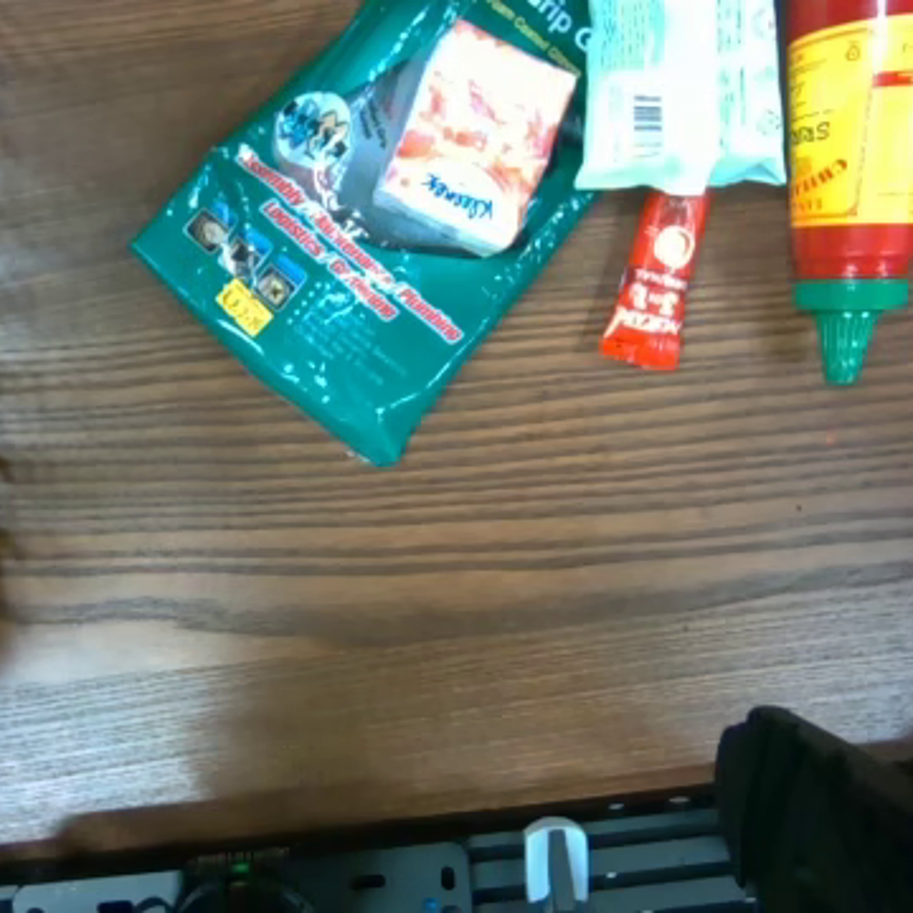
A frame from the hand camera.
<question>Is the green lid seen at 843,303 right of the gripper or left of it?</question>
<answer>right</answer>
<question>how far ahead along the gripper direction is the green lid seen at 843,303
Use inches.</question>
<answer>9.7in</answer>
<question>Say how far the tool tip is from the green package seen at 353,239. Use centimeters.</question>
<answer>26.2cm</answer>
